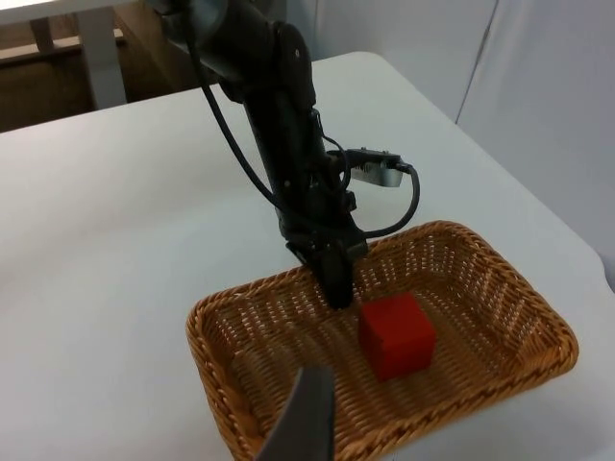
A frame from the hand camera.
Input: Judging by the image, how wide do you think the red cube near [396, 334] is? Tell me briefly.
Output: Around 0.067 m across.
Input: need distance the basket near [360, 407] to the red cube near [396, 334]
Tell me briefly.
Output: 0.073 m or so.
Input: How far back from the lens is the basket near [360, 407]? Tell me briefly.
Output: Estimated at 0.513 m.
